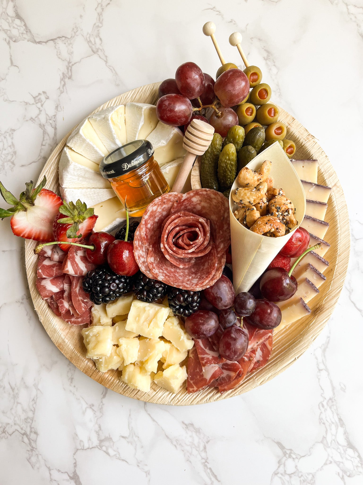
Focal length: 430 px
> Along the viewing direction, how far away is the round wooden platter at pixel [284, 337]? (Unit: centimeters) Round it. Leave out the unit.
35
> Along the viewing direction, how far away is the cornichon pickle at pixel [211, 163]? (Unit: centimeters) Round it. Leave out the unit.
34
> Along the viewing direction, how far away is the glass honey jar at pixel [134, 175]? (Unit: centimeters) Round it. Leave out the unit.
33
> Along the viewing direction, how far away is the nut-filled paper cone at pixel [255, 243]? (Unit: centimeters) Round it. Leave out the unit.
28
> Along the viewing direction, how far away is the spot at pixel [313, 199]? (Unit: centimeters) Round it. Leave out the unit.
35
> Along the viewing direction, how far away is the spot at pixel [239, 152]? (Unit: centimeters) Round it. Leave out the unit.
33
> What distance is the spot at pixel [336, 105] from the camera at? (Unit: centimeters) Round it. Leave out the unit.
41
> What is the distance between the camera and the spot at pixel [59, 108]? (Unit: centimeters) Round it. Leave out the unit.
40
